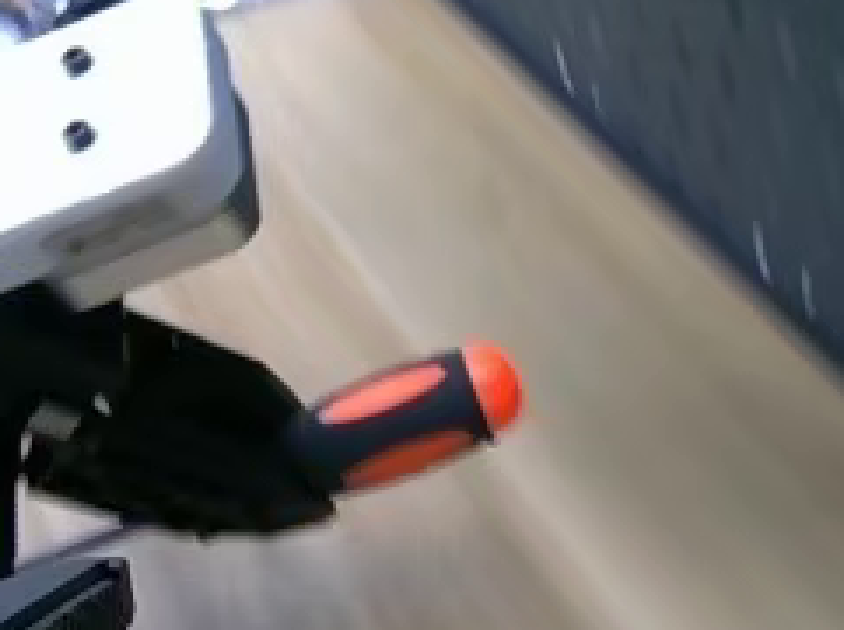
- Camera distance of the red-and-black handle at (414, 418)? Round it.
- 32 cm
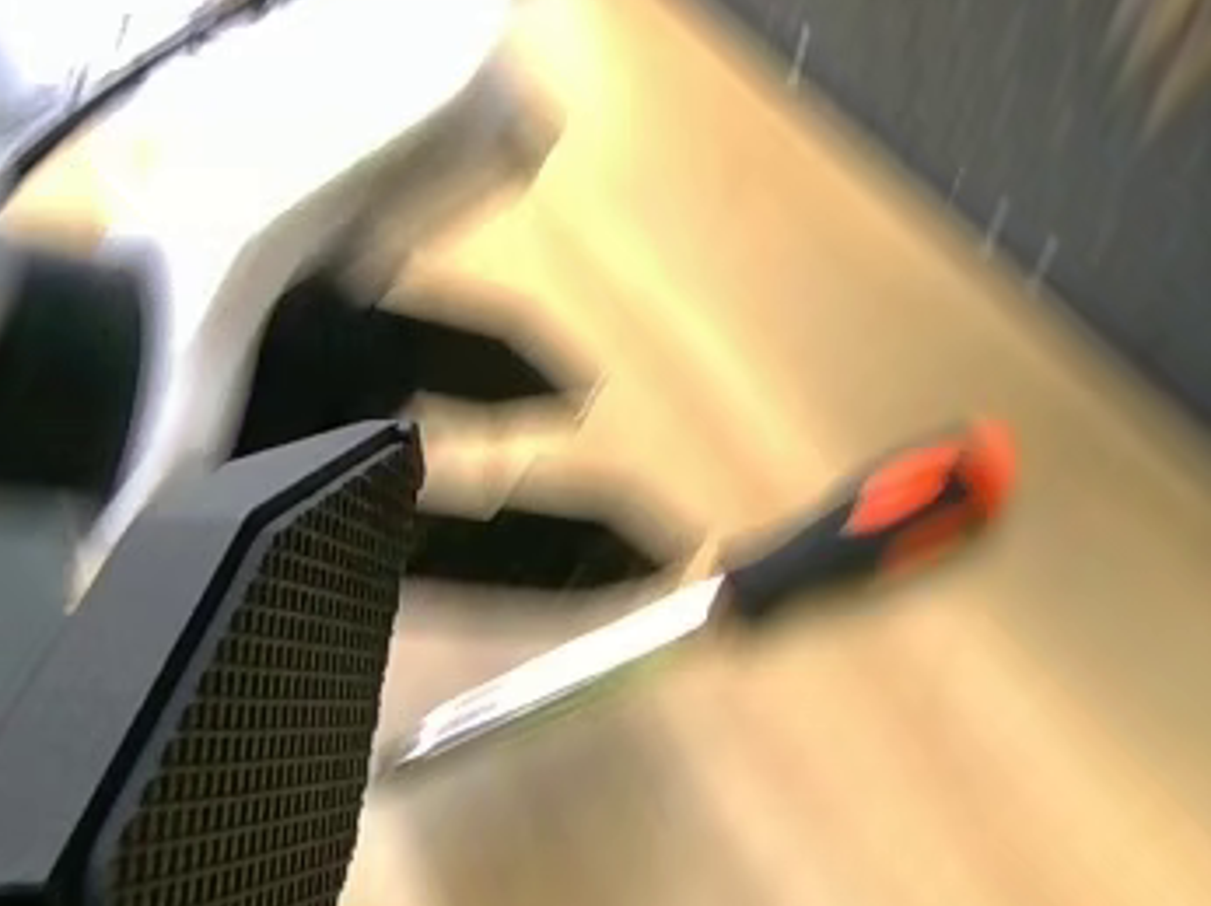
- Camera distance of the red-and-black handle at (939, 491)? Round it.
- 37 cm
